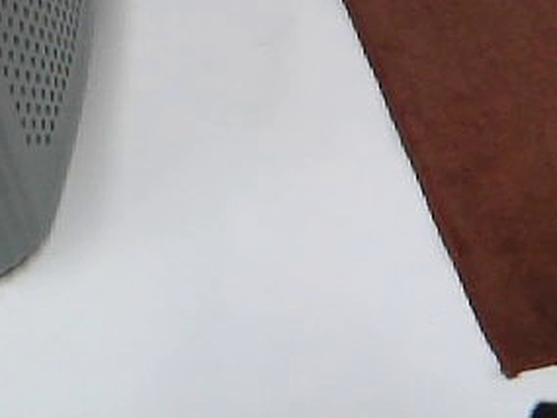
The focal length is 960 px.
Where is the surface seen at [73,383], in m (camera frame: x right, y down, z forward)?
(-0.089, 0.076, 0.416)

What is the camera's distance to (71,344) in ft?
1.41

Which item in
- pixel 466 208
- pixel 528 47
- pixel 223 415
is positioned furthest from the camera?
pixel 528 47

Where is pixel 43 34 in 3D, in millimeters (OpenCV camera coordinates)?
(-113, -84, 463)

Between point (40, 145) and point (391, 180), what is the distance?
0.568 ft

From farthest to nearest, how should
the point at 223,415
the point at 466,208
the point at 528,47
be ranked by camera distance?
the point at 528,47
the point at 466,208
the point at 223,415

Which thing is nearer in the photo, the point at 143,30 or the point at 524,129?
the point at 524,129

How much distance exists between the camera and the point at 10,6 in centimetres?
41.3

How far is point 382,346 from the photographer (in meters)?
0.42

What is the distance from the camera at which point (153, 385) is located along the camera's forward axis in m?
0.41

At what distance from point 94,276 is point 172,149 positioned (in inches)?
3.48

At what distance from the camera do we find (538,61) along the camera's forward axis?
0.54m

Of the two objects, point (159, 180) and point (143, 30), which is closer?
point (159, 180)

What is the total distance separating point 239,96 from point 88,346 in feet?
0.57

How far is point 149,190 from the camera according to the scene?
48.9 cm

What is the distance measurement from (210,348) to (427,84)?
0.20 metres

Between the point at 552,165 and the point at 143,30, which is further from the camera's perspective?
the point at 143,30

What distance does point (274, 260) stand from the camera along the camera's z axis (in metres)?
0.46

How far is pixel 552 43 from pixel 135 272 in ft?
0.88

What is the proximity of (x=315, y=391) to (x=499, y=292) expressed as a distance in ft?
0.32

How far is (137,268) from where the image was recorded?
1.497 feet

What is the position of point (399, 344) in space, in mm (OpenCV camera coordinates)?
(53, 59, 421)

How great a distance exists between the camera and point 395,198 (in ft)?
1.56
